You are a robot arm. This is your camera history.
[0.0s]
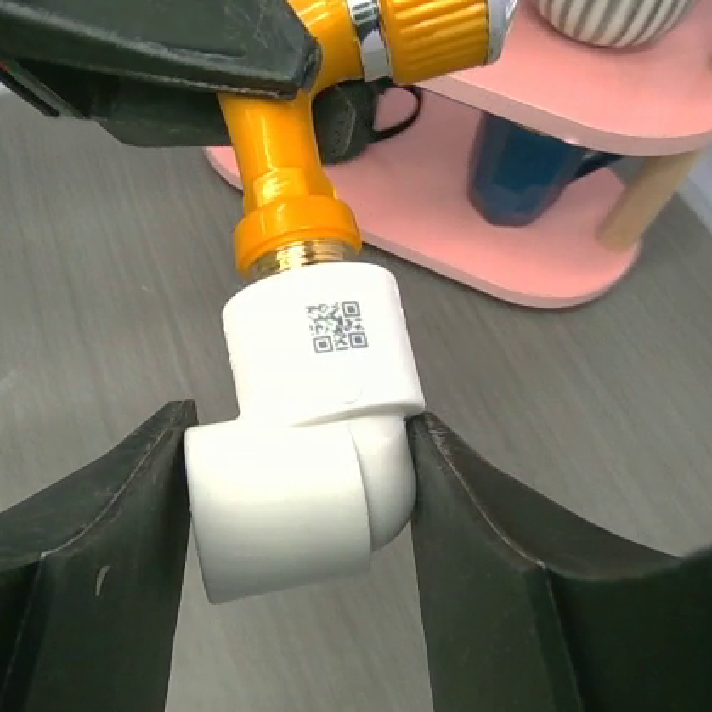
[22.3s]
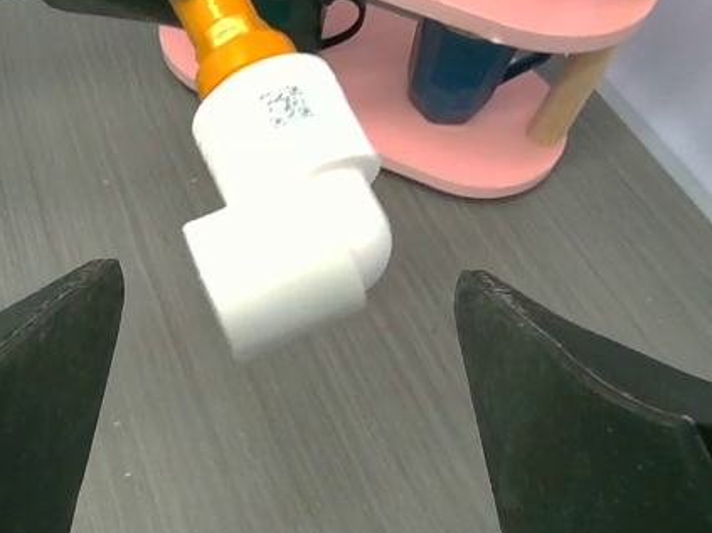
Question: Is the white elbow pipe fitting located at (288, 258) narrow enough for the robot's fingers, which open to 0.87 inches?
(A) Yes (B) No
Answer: B

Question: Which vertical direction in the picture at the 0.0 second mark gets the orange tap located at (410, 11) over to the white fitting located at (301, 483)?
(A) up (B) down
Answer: B

